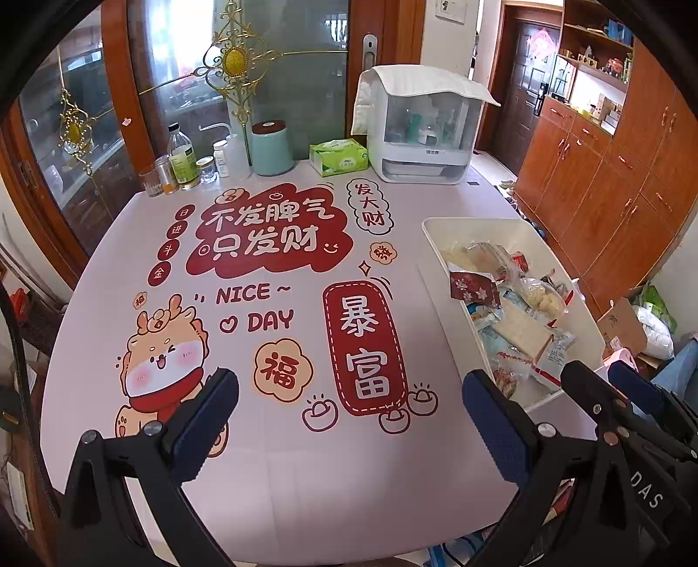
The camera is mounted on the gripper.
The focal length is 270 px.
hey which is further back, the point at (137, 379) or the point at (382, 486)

The point at (137, 379) is further.

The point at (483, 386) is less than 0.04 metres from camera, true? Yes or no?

No

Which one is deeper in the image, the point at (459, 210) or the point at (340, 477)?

The point at (459, 210) is the more distant one.

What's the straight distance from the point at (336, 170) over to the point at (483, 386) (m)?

Looks like 0.615 metres.

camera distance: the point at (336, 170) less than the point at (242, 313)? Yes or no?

No

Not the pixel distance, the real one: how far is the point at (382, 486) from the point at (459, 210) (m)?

Approximately 0.547 metres.

